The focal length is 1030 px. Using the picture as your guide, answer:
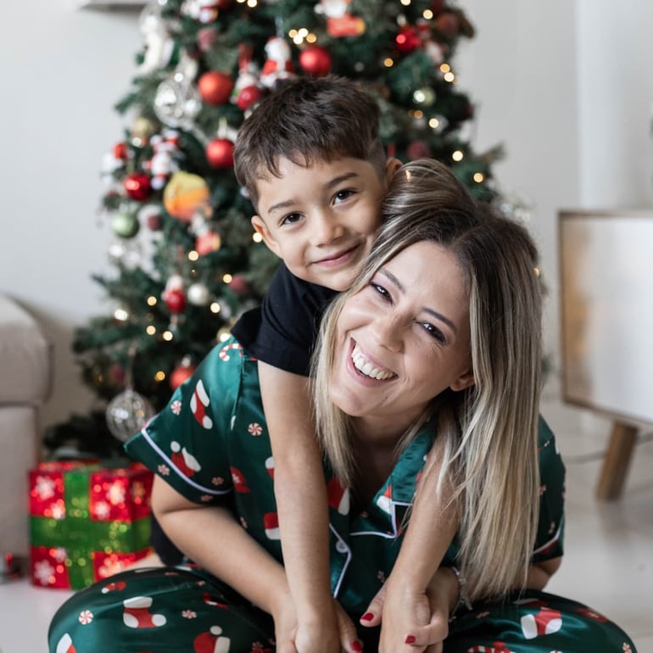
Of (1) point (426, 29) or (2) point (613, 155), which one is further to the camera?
(2) point (613, 155)

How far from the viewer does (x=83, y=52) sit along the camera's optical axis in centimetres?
271

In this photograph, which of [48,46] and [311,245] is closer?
[311,245]

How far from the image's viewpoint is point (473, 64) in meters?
3.20

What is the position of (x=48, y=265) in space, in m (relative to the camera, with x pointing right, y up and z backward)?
(-0.74, 0.16, -2.72)

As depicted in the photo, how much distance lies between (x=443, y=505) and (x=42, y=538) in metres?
1.05

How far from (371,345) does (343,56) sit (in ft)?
3.82

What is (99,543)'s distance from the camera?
6.36 ft

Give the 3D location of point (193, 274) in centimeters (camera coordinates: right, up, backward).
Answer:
(-28, 11, -219)

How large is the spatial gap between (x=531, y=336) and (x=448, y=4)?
1368 mm

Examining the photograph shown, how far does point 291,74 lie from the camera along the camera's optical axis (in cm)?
205

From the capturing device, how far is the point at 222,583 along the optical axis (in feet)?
4.50

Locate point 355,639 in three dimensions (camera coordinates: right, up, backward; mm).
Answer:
(34, -362, -1191)

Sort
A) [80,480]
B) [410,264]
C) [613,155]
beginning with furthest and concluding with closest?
[613,155] > [80,480] > [410,264]

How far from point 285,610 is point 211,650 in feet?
0.34

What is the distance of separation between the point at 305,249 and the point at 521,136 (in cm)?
226

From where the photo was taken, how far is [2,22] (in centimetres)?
261

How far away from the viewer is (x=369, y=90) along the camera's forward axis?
81.7 inches

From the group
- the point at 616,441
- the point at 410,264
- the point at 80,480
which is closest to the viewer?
the point at 410,264

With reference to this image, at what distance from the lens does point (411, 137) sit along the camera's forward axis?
214 centimetres

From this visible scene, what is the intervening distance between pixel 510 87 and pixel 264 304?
2192 mm

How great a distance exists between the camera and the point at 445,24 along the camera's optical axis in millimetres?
2248

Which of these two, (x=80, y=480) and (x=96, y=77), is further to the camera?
(x=96, y=77)
